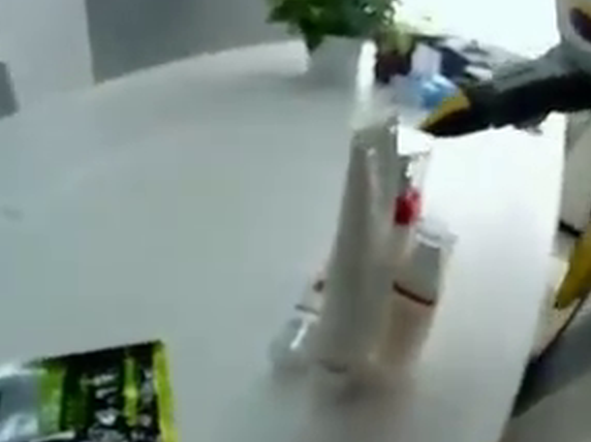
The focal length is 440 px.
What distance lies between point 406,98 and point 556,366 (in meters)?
0.788

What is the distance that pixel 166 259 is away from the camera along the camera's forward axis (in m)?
0.406

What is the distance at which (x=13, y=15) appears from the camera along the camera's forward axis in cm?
199.5

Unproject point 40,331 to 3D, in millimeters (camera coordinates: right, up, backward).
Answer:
(-213, -84, -313)

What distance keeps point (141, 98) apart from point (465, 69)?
3.005ft

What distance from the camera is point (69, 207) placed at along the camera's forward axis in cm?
49.7

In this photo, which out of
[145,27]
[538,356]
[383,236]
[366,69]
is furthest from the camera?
[145,27]

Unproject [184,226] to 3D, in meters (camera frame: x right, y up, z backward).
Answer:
(-0.117, -0.004, -0.459)

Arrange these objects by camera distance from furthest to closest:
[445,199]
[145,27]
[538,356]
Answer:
1. [145,27]
2. [445,199]
3. [538,356]

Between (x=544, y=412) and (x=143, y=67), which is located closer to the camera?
(x=544, y=412)

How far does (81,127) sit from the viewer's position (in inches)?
30.71

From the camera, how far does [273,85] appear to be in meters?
1.027

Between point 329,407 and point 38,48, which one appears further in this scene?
point 38,48

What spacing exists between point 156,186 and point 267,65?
85.6 cm

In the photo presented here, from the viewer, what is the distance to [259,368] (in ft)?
0.982

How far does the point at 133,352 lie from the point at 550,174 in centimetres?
76.6

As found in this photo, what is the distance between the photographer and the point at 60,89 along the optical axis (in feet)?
8.244

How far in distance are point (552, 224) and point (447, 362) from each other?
0.359 meters

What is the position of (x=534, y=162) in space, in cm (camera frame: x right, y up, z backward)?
(46.6, 14.3, -76.8)

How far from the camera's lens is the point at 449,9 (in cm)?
206.5

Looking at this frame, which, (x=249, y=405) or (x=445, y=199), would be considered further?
(x=445, y=199)

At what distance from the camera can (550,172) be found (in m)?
0.737

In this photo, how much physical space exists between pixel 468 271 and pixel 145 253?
325mm
